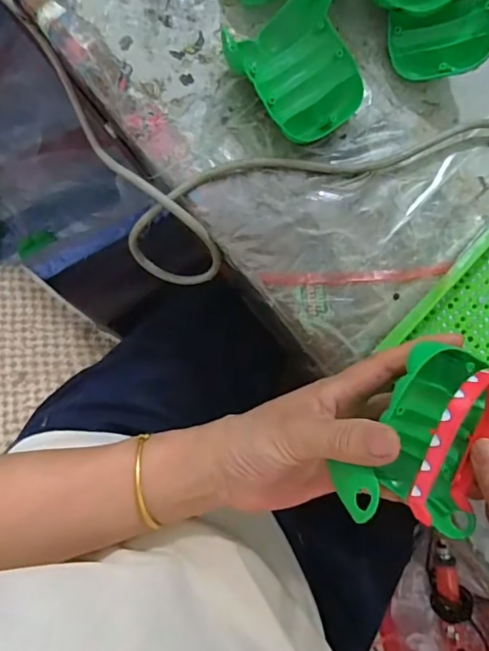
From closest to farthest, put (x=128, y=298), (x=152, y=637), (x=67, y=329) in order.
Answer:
(x=152, y=637) < (x=67, y=329) < (x=128, y=298)

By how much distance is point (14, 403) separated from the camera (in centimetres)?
53.6

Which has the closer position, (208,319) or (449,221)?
(449,221)

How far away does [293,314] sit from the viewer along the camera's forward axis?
37.3 cm

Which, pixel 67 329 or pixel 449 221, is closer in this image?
pixel 449 221

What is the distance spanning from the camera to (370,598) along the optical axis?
0.457 metres

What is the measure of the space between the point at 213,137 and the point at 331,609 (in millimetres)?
414

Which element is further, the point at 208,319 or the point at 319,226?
the point at 208,319

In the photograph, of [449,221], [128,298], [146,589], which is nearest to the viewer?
[146,589]

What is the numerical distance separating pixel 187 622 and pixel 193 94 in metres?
0.349

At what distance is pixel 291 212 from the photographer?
37.1cm

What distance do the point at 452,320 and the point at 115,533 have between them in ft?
0.903

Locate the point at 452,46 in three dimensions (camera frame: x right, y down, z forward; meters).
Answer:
(0.159, -0.214, 0.358)

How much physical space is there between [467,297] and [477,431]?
128 millimetres

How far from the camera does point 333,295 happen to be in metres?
0.377

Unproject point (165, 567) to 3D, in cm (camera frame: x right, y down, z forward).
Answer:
(-4.7, 14.4, 29.9)

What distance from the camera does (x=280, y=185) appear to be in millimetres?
370

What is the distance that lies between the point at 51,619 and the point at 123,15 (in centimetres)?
39.1

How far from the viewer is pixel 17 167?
89.1cm

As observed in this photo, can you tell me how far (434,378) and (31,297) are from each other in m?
0.492

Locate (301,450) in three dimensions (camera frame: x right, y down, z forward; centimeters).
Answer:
(3.0, 6.5, 26.0)

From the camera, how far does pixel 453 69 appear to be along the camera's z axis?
1.206 ft

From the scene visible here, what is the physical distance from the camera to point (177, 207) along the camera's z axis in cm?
36.7
